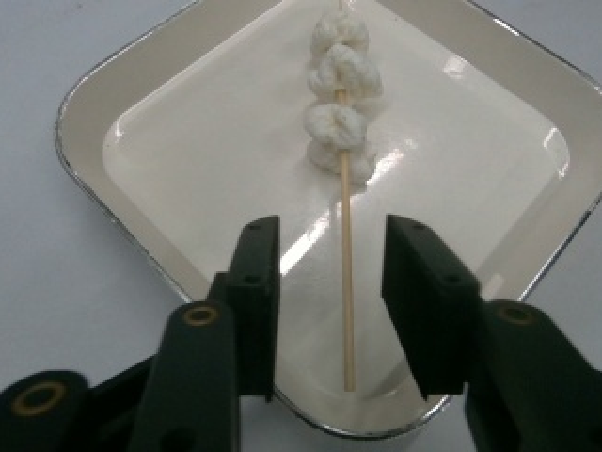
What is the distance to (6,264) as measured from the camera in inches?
5.09

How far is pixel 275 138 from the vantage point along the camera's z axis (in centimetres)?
15.0

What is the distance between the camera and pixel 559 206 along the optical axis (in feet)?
0.468

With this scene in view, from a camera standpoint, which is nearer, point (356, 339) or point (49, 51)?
point (356, 339)

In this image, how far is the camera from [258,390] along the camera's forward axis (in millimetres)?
74

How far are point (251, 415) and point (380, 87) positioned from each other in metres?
0.120

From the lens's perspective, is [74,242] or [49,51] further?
[49,51]

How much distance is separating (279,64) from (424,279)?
11.8cm

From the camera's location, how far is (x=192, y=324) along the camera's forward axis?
6.5 centimetres

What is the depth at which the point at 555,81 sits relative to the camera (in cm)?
15.2

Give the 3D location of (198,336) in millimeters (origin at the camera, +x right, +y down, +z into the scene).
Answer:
(-16, 17, 62)

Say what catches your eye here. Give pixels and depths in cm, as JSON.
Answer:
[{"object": "skewer", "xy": [347, 234], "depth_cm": 13.0}, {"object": "shallow white tray", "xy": [89, 121], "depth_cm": 13.8}]

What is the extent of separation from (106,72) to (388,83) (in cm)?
10.4

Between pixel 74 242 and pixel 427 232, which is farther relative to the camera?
pixel 74 242

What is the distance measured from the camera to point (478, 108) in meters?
0.159

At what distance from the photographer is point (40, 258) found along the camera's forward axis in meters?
0.131

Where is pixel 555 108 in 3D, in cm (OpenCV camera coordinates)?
(9.6, -4.4, 15.5)

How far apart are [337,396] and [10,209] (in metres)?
0.124
